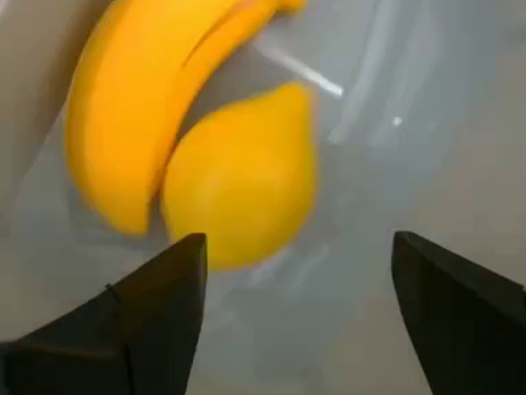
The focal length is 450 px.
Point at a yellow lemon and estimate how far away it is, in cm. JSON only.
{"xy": [243, 180], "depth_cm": 11.5}
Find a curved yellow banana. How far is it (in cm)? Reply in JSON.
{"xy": [157, 76], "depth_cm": 11.3}
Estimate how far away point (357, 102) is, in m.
0.151
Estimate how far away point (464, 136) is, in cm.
15.8
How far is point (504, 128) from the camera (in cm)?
15.6
